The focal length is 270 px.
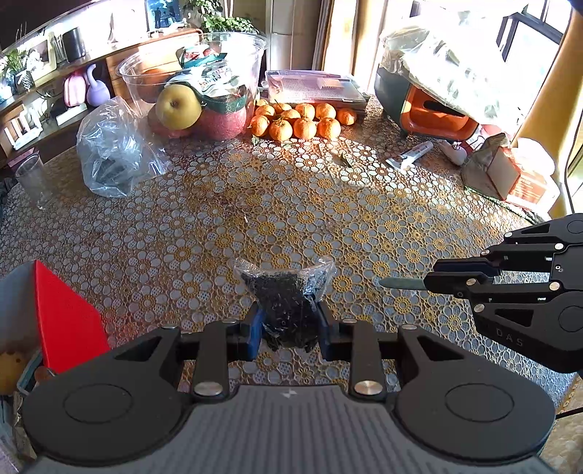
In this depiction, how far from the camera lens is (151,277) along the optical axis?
0.261 metres

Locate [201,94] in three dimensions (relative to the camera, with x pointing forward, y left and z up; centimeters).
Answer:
(31.7, 11.9, 19.9)

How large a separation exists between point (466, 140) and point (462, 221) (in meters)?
0.212

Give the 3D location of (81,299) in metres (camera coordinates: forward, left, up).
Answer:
(0.189, 0.188, -0.051)

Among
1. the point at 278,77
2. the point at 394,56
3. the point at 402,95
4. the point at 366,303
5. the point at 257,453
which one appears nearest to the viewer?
the point at 257,453

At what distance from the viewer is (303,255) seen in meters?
0.289

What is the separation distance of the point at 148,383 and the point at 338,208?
303mm

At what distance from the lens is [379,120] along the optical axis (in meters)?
0.474

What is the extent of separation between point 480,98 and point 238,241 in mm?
448

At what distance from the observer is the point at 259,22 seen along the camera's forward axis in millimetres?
1159

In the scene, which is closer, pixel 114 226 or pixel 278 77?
pixel 114 226

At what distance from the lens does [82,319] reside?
175 mm

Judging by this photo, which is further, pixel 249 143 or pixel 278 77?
pixel 278 77

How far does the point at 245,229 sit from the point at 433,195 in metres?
0.274

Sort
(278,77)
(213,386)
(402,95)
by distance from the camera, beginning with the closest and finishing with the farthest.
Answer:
(213,386), (402,95), (278,77)

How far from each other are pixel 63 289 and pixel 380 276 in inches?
12.00

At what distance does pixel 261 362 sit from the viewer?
0.221 metres

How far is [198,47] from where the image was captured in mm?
358

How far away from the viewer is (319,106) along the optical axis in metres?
0.423

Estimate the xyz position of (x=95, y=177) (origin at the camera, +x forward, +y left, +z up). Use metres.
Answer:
(0.277, 0.247, 0.083)

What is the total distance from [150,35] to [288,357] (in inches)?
62.92

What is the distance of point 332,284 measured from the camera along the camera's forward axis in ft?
0.893

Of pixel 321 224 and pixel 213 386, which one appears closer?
pixel 213 386
